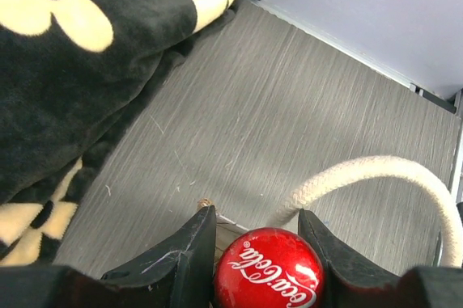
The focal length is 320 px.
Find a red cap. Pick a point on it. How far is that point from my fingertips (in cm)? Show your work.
Where the fingertips would meet: pixel (254, 216), depth ≈ 14.9 cm
Red cap: pixel (269, 279), depth ≈ 8.4 cm
Forward = object depth - fingertip depth = 8.4 - 14.9 = -6.5 cm
Right of the fingertips ≈ 0.5 cm
Down from the fingertips ≈ 0.9 cm
Distance = √(forward² + right² + down²) = √((-6.5)² + 0.5² + 0.9²) = 6.6 cm
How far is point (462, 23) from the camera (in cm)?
44.0
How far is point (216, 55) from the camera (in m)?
0.415
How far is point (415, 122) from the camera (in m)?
0.467
